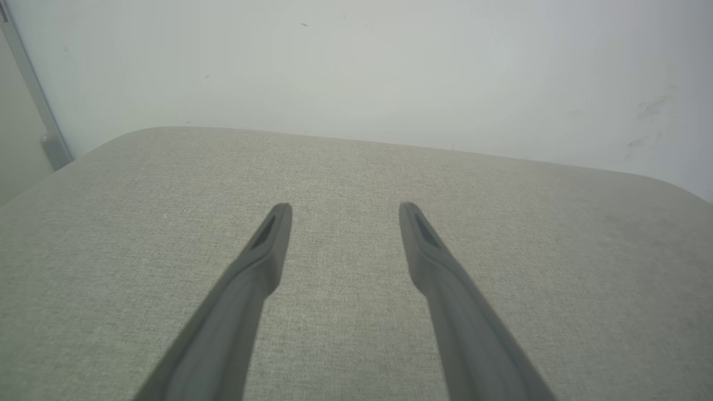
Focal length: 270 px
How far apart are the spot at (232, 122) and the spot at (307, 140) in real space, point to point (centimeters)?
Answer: About 28.4cm, straight-line.
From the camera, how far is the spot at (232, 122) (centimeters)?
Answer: That's 65.8cm.
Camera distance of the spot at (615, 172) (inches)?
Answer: 19.5in from the camera.
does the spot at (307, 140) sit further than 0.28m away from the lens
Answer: yes
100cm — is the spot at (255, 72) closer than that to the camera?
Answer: yes
